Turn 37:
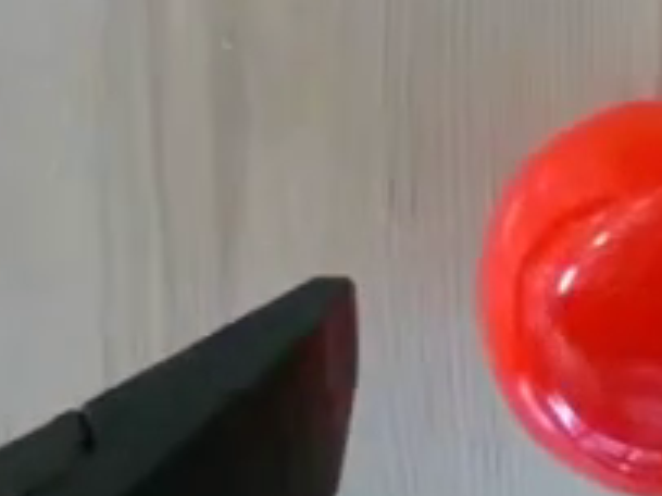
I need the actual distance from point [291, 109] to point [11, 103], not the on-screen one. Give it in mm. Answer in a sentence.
They're about 44 millimetres apart.

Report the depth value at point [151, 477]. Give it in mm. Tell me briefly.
Somewhere near 71 millimetres.

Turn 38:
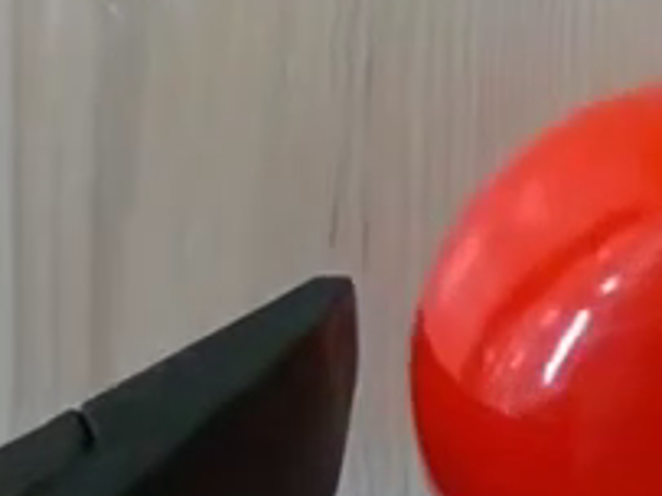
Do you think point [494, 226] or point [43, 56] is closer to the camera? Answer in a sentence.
The nearer one is point [494, 226].

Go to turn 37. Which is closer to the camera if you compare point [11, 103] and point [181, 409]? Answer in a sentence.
That's point [181, 409].

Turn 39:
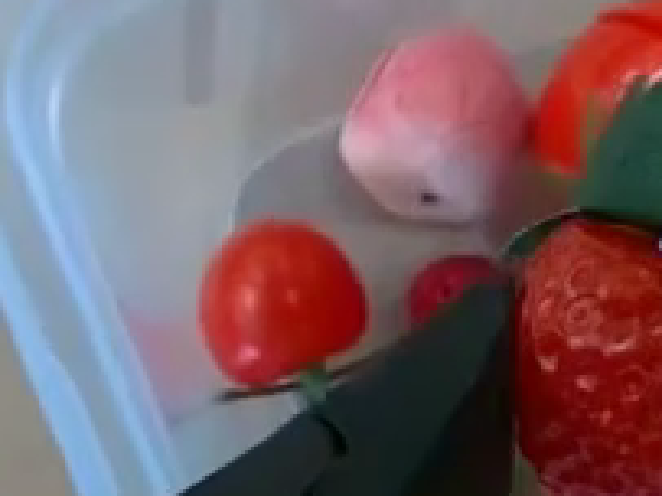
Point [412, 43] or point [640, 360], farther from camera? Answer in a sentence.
Point [412, 43] is farther.

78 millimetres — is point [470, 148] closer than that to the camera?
no

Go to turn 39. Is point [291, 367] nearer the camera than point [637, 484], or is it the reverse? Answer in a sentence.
Point [637, 484] is in front.

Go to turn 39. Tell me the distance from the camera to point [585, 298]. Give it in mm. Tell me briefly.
Approximately 93 millimetres.

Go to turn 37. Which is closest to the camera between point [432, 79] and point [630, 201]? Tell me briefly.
Point [630, 201], I think.

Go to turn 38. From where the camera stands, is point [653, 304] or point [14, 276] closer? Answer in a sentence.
Point [653, 304] is nearer the lens.

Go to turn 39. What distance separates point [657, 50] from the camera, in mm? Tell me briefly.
Maybe 160 millimetres.

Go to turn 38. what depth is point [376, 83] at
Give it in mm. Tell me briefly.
121 millimetres.

